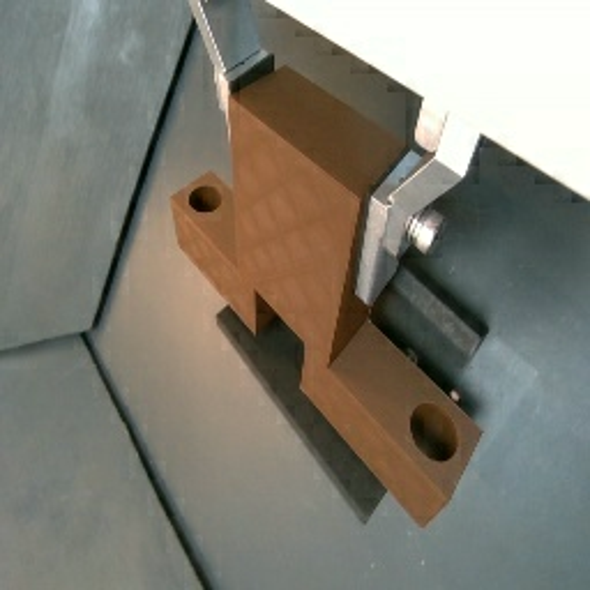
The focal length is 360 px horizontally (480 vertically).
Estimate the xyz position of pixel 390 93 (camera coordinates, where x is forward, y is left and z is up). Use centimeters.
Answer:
(20.0, -5.7, 8.5)

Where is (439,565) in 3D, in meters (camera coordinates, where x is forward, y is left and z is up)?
(0.185, -0.078, -0.106)

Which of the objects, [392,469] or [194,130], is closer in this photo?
[392,469]

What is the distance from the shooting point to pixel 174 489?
29.5 cm

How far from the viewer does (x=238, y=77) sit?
13.0cm

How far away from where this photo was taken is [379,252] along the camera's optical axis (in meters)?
0.115

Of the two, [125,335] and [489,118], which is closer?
[489,118]

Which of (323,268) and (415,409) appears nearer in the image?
(323,268)

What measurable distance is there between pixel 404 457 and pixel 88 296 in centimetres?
31.0

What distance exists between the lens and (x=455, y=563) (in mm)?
181

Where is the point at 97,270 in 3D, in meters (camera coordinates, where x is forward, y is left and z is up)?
(0.331, 0.176, 0.016)

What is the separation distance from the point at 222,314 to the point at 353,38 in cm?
15.9

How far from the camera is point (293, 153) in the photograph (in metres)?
0.116

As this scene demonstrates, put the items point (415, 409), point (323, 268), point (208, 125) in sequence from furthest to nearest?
point (208, 125) > point (415, 409) > point (323, 268)

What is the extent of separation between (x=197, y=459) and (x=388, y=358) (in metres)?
0.183

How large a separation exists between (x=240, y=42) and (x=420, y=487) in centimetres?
14.4

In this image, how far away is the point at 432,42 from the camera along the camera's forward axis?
7.0cm

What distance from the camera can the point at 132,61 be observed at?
11.07 inches

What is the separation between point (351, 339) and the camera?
0.165m

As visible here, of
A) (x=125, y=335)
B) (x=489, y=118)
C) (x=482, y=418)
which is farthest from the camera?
(x=125, y=335)

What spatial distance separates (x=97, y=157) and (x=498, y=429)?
0.322 meters

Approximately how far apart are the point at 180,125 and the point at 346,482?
0.239m

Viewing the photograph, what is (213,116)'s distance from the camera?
27.3 cm
